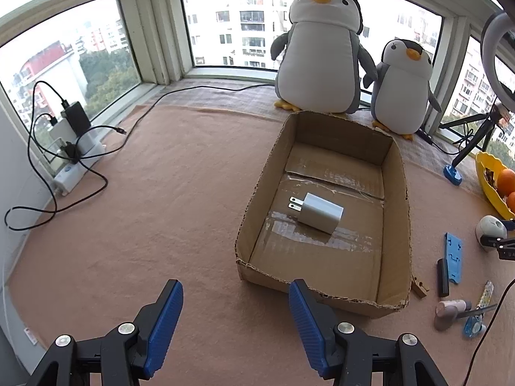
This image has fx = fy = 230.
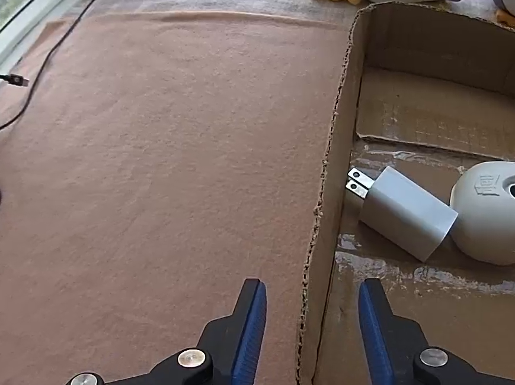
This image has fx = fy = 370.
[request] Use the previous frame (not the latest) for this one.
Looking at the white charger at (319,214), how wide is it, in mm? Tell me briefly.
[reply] Around 35 millimeters, I'd say.
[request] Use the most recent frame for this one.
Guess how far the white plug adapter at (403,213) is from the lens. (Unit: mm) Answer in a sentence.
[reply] Its depth is about 177 millimeters.
